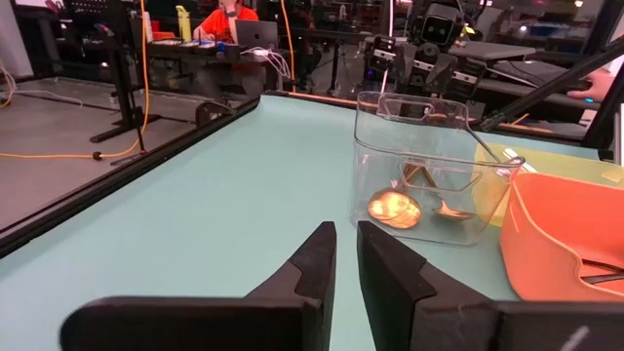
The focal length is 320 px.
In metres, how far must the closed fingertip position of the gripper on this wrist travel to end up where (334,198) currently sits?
0.314

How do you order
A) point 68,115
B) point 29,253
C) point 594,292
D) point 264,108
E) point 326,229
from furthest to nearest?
1. point 68,115
2. point 264,108
3. point 29,253
4. point 594,292
5. point 326,229

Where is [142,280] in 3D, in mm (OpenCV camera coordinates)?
(-152, 90, 277)

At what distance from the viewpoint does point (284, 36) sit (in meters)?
2.394

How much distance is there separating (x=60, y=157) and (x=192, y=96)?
1.813 meters

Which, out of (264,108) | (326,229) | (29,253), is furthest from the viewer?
(264,108)

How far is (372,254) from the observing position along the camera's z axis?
0.082m

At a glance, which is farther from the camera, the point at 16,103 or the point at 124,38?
the point at 16,103

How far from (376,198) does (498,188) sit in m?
0.123

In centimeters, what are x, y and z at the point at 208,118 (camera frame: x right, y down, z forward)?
(-21.9, -12.3, 64.5)

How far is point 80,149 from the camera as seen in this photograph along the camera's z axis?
7.617ft

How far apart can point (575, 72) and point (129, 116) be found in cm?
297.1

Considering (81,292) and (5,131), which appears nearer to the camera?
(81,292)

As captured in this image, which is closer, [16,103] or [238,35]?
[238,35]

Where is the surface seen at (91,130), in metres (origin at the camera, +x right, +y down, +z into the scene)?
(-1.910, -0.414, 2.667)

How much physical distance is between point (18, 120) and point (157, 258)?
3492mm

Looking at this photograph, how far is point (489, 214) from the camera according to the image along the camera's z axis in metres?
0.335

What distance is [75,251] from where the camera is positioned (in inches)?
11.88

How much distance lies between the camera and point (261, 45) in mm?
2210

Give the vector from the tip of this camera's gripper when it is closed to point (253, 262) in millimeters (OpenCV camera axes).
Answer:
(-69, 63, 198)

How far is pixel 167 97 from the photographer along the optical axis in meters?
3.642

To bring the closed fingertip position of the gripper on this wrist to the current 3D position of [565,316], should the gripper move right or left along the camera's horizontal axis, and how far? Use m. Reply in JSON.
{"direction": "right", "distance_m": 0.018}

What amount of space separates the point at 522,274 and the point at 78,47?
2814 millimetres

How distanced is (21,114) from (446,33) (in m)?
3.736

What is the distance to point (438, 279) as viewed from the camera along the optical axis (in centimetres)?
6.5

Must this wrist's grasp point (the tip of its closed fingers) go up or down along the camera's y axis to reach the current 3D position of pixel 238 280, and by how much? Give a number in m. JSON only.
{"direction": "down", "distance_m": 0.074}

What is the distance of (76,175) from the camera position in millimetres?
2001
